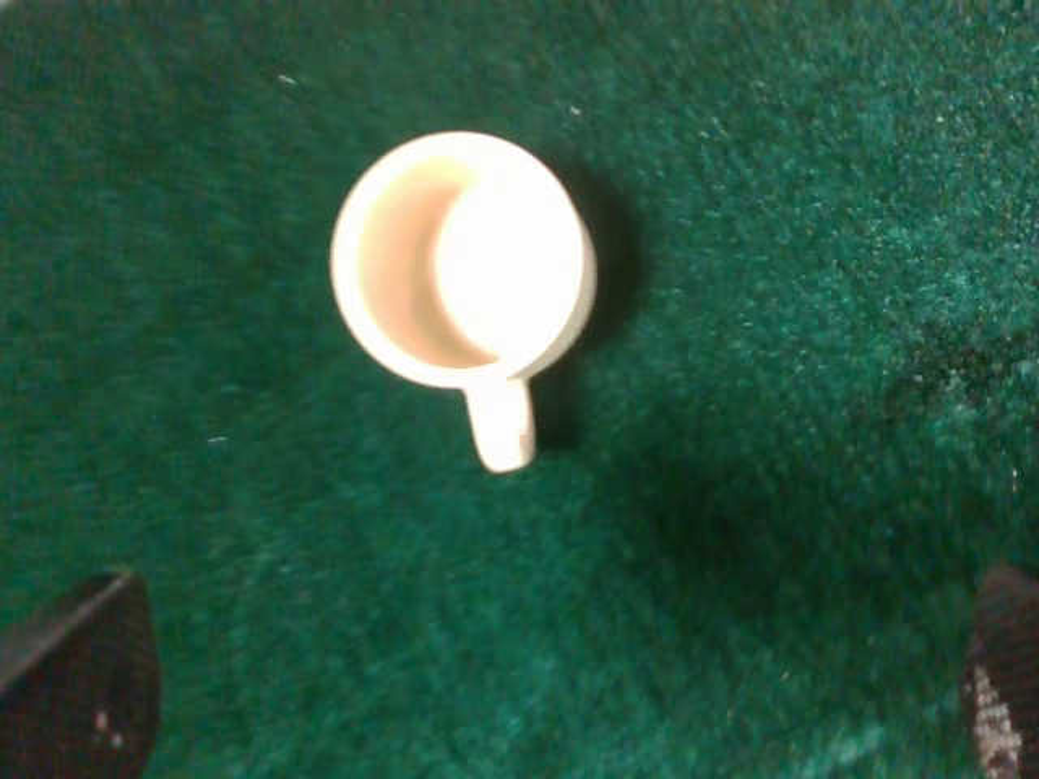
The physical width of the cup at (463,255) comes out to 5 cm.
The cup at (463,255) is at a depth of 19 cm.
